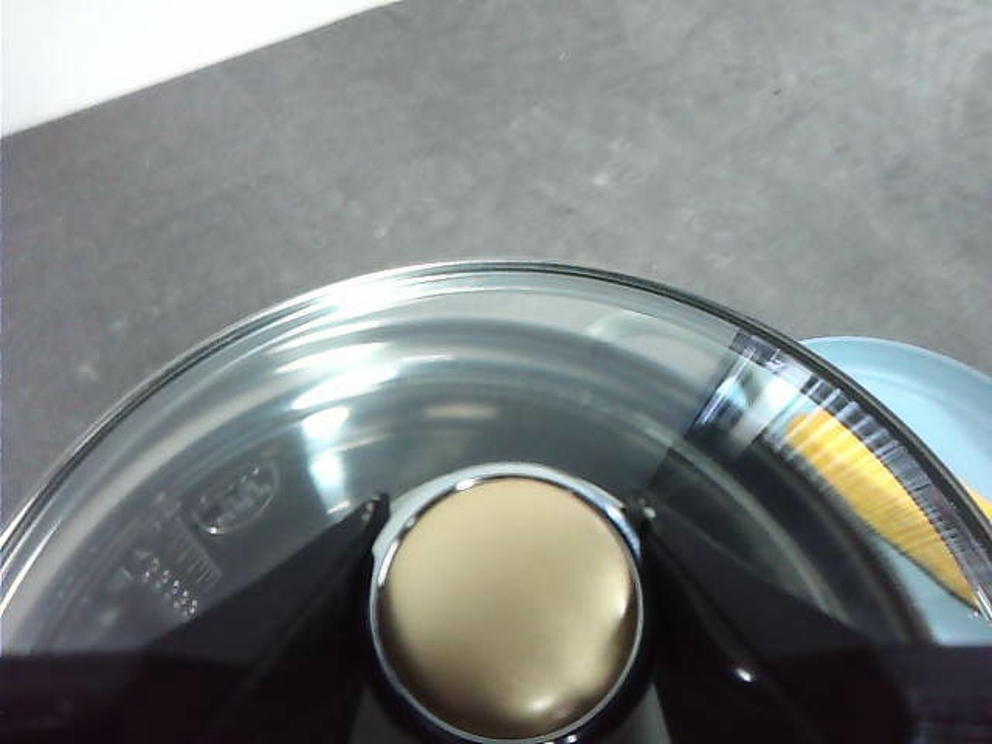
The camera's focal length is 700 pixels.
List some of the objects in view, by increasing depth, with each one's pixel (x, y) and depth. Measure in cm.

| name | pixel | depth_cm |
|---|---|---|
| yellow food item | [842, 459] | 16.9 |
| light blue plate | [944, 400] | 37.4 |

